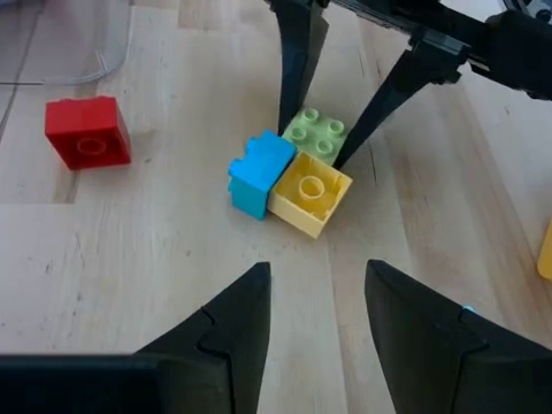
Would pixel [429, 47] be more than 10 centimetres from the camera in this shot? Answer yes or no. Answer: Yes.
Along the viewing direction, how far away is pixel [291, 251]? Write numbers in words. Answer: Nineteen centimetres.
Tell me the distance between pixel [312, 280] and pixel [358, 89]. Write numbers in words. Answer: Fourteen centimetres.
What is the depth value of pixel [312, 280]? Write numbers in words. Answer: Nineteen centimetres.
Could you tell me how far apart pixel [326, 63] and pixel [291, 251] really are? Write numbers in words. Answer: Fourteen centimetres.
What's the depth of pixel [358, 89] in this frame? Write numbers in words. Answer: Twenty-five centimetres.
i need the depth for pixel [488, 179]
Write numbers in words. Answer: Twenty-three centimetres.
